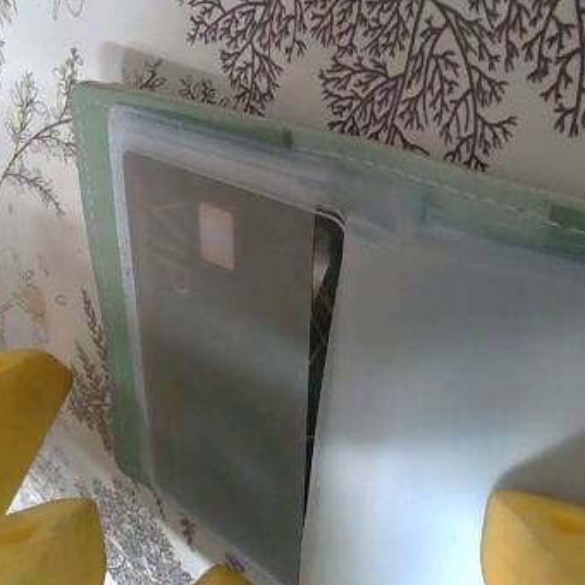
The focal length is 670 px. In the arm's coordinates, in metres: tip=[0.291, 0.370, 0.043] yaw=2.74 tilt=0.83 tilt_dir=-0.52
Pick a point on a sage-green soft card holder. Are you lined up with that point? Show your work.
Sage-green soft card holder: pixel (530, 339)
Going straight down, the gripper lands at: (379, 468)
Gap right in the picture ≈ 0.021 m
Gap up in the picture ≈ 0.028 m
Picture right, in the arm's axes = (cos(yaw), sin(yaw)) = (cos(2.74), sin(2.74)) = (-0.920, 0.391)
Picture up, in the arm's axes = (-sin(yaw), cos(yaw)) = (-0.391, -0.920)
Move = gap right · picture right + gap up · picture up = 0.021 · (-0.920, 0.391) + 0.028 · (-0.391, -0.920) = (-0.030, -0.018) m
Target = tip + move = (0.291, 0.370) + (-0.030, -0.018) = (0.261, 0.352) m
Distance to move = √((-0.030)² + (-0.018)²) = 0.035 m
Lined up (within 0.02 m)? 0.035 ≥ 0.02, so no
